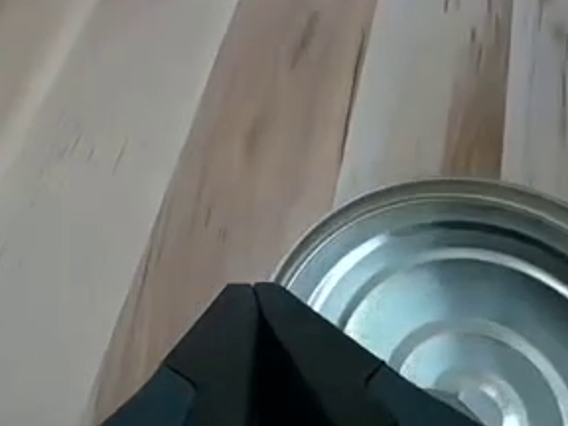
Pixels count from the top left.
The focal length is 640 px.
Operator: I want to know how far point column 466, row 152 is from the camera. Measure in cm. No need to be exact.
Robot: 18
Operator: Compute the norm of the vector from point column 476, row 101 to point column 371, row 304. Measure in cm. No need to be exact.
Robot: 8
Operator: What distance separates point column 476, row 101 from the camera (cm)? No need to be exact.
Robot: 19
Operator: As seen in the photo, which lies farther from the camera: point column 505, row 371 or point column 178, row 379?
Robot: point column 505, row 371
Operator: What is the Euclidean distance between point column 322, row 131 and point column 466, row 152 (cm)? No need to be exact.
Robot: 4
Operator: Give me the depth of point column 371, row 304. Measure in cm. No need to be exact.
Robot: 15
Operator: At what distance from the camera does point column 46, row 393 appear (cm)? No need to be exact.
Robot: 14
